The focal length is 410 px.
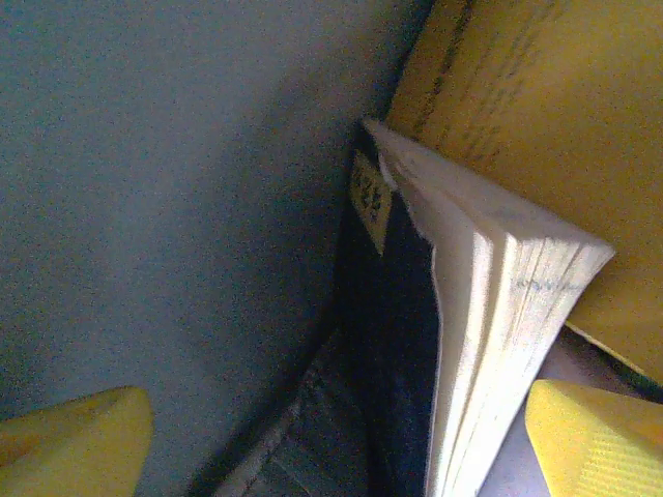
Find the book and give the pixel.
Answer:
(466, 312)

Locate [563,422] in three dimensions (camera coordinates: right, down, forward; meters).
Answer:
(0.046, 0.035, 0.080)

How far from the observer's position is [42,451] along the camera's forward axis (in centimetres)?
6.3

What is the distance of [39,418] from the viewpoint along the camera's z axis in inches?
2.91

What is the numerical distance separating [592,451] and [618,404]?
0.036ft

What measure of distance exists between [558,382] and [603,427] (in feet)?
0.053

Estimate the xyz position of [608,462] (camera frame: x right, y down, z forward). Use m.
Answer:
(0.046, 0.036, 0.068)

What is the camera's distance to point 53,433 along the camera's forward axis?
0.069 metres

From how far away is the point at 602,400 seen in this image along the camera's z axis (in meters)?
0.078

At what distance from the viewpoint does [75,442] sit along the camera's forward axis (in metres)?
0.067

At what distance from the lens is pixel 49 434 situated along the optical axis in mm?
69

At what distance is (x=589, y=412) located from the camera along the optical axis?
0.073 meters

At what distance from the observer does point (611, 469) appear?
67 millimetres
